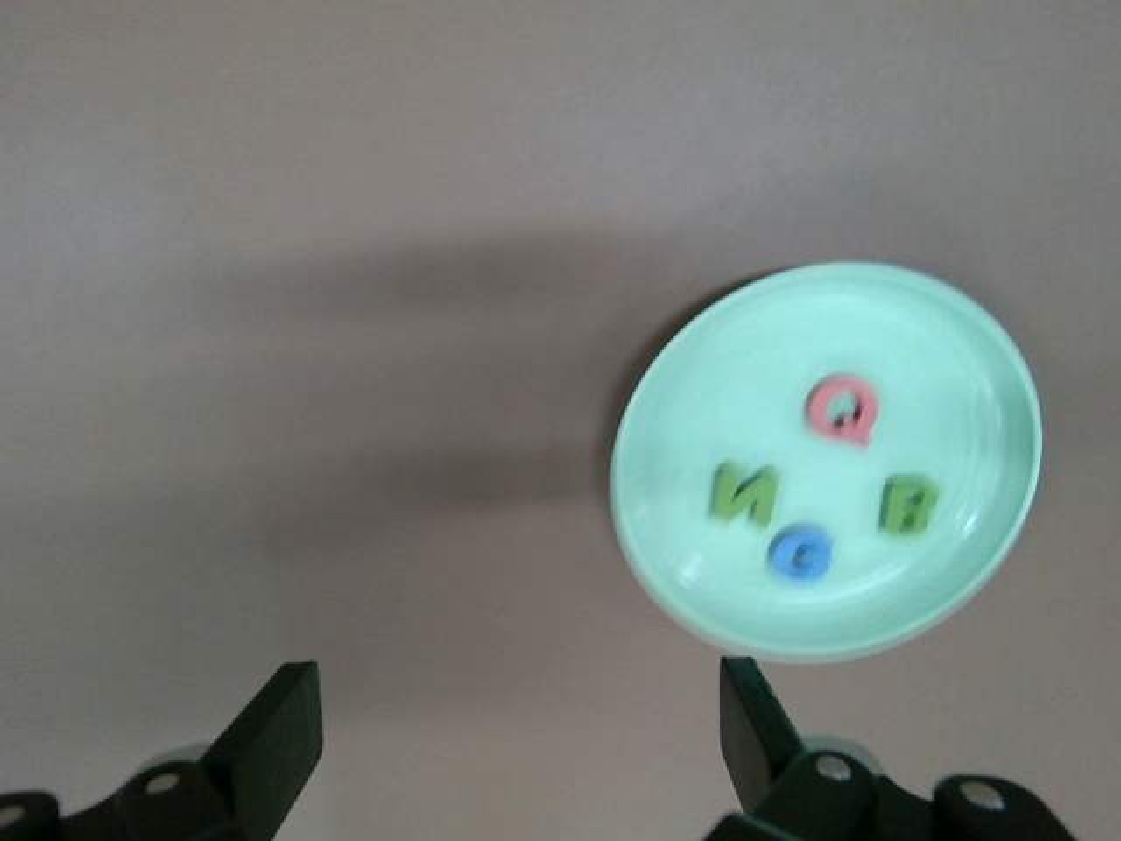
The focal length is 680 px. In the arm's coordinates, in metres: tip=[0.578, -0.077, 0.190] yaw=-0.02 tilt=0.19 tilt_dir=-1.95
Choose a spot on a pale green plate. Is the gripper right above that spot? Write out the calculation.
Pale green plate: pixel (946, 377)
Spot straight below the gripper: (565, 429)
Gap right in the picture ≈ 0.185 m
Gap up in the picture ≈ 0.029 m
Picture right, in the arm's axes = (cos(yaw), sin(yaw)) = (cos(-0.02), sin(-0.02)) = (1.000, -0.020)
Picture up, in the arm's axes = (-sin(yaw), cos(yaw)) = (0.020, 1.000)
Move = gap right × picture right + gap up × picture up = 0.185 × (1.000, -0.020) + 0.029 × (0.020, 1.000) = (0.186, 0.025) m
New position = tip + move = (0.578, -0.077) + (0.186, 0.025) = (0.764, -0.052) m
Length of the move = √(0.186² + 0.025²) = 0.188 m
Lined up (within 0.02 m)? 0.188 ≥ 0.02, so no
